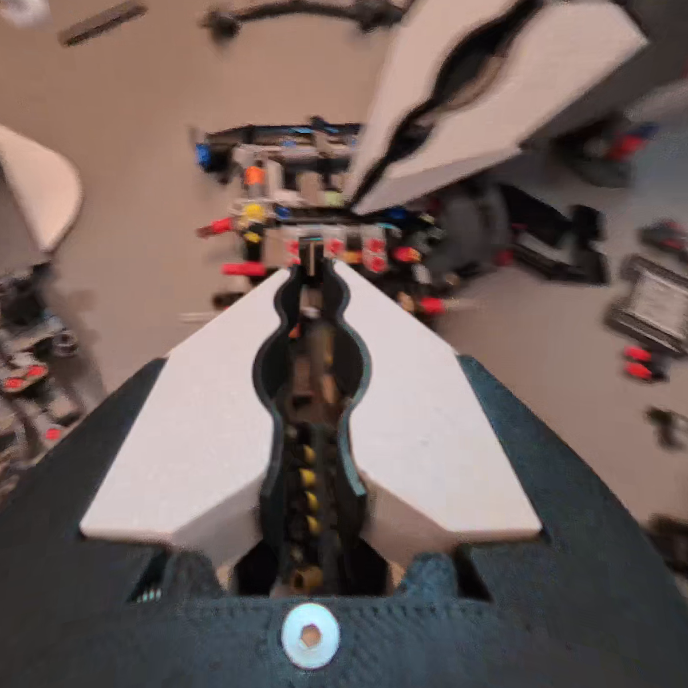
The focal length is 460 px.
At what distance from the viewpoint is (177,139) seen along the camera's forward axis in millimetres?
226

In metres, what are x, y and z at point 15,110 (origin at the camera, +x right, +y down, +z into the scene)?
(-0.171, -0.122, 0.218)

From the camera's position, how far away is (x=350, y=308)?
0.361 ft

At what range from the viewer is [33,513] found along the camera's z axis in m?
0.064

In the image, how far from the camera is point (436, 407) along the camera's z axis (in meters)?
0.085

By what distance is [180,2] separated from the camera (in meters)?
0.246

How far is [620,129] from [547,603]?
0.804 feet

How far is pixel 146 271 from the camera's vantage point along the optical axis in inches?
8.18

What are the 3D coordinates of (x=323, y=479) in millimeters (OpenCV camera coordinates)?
(-9, 47, 167)

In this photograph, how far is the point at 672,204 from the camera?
25.2cm

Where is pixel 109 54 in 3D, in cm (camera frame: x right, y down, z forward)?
(-12.9, -16.0, 23.3)

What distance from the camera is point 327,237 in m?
0.188

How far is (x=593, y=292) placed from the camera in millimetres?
234
